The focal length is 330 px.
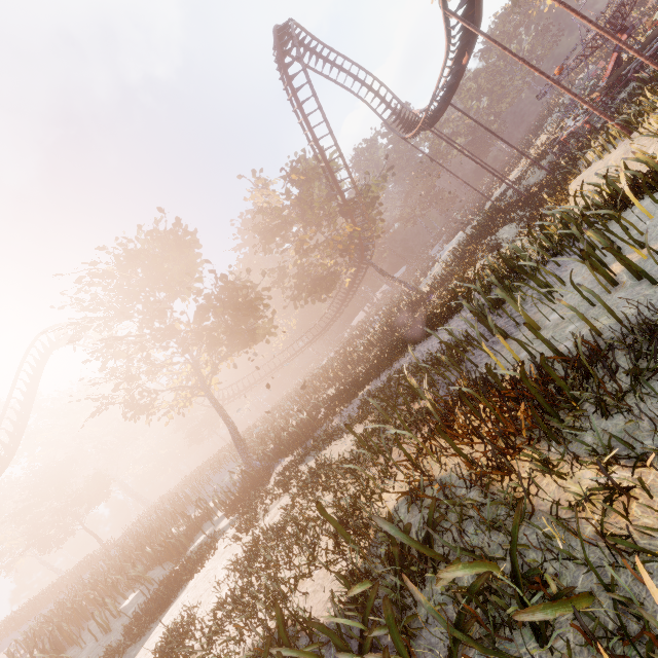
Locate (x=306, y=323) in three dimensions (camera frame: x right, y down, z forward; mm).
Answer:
(-5278, -1350, 78562)

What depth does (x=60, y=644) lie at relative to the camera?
1309cm

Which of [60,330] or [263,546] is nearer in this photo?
[263,546]

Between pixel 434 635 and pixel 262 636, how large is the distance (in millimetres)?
3201

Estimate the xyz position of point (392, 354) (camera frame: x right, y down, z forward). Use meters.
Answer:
(2.73, 1.09, 14.18)

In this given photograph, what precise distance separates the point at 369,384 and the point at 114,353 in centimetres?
1189

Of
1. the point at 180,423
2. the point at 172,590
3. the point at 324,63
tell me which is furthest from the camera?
the point at 180,423

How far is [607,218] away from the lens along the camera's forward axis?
722cm

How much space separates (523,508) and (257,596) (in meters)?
5.30

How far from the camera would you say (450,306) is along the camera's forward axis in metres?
13.1

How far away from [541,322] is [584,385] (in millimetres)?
2523

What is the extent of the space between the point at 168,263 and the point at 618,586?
22.4 metres

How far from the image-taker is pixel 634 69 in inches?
729

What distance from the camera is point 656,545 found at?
2113 millimetres

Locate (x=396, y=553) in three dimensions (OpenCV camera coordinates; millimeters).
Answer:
(692, 2310, 3383)

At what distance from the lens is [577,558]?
2.29m

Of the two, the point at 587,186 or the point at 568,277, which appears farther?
the point at 587,186

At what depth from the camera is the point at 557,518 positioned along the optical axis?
8.96ft

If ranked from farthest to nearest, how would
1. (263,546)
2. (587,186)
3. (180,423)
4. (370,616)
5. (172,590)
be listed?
(180,423) > (587,186) > (172,590) > (263,546) > (370,616)

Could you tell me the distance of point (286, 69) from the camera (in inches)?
938

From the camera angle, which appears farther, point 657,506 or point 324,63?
point 324,63

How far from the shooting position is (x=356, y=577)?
3.93 m

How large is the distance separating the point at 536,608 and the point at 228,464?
28.6 metres
